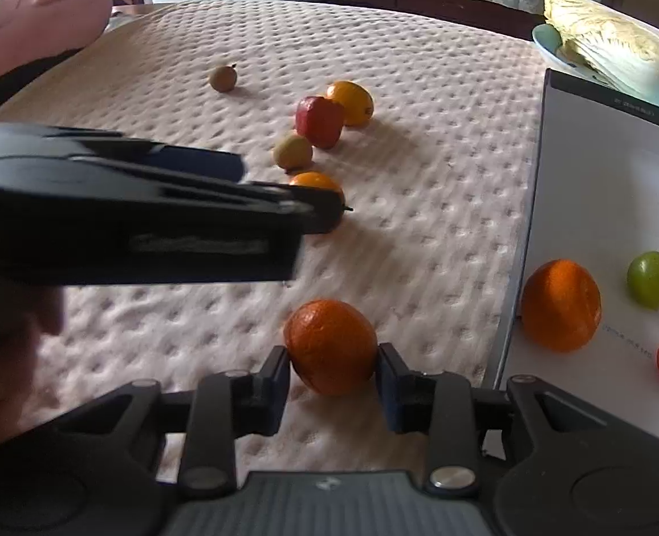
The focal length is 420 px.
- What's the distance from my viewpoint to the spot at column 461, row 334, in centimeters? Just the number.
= 18.6
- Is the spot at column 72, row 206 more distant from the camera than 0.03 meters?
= yes
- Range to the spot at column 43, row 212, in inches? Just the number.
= 3.0
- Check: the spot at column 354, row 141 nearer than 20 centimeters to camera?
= no
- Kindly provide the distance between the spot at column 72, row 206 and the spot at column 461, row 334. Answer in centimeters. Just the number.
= 16.4
